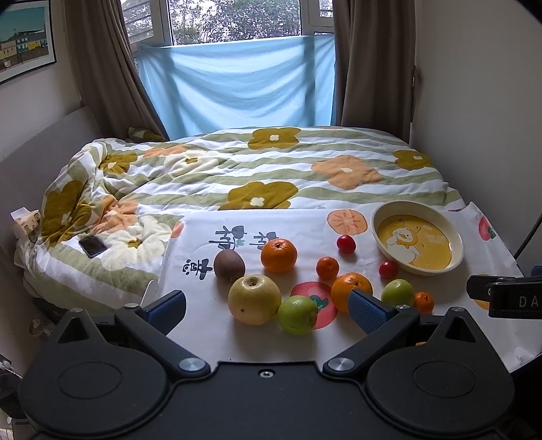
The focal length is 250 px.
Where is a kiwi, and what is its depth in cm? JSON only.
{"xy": [229, 264], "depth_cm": 39.1}
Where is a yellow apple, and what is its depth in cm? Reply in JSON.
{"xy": [254, 299], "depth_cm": 31.3}
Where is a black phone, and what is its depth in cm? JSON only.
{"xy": [92, 246], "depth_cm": 76.4}
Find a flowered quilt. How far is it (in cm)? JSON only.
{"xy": [271, 176], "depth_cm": 98.8}
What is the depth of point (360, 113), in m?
1.409
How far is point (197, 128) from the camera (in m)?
1.629
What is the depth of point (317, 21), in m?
1.142
